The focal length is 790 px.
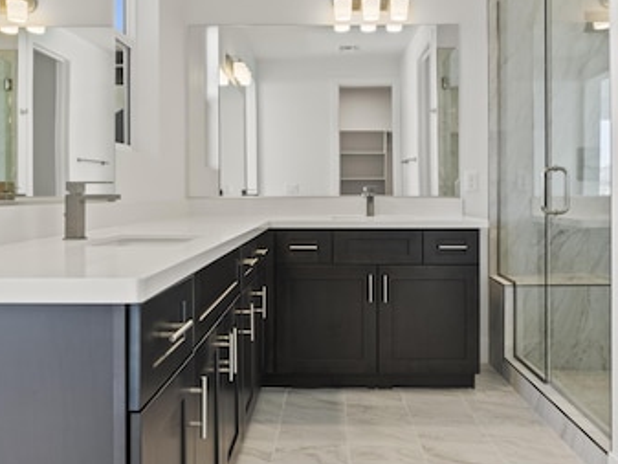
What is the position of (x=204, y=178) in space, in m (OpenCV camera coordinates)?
(-0.58, -0.30, 4.41)

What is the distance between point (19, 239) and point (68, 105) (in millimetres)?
540

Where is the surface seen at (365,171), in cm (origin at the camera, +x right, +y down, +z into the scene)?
(32, -34, 443)

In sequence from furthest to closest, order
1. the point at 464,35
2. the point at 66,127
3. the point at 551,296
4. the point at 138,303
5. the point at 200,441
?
the point at 464,35 → the point at 551,296 → the point at 66,127 → the point at 200,441 → the point at 138,303

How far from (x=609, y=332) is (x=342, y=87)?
226 centimetres

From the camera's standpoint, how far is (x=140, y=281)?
128 cm

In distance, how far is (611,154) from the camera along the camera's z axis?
2472mm

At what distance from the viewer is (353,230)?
3.84 meters

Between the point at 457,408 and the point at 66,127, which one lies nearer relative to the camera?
the point at 66,127

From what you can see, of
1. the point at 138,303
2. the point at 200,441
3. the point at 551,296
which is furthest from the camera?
the point at 551,296

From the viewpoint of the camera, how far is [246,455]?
2884 mm

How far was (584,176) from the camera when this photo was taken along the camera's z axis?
300 centimetres

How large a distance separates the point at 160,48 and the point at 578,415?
2.47m

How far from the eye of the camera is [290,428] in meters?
3.25

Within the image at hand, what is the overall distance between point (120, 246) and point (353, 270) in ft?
6.32

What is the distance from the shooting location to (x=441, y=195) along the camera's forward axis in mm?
4347

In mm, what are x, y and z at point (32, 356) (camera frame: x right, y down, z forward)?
(-451, 203, 1300)

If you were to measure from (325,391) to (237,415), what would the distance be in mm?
1219

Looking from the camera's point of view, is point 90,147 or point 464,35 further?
point 464,35

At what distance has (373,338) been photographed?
3855mm

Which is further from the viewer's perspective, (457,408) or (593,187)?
(457,408)

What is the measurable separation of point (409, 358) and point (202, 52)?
2.05 meters

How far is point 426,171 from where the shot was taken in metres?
4.35
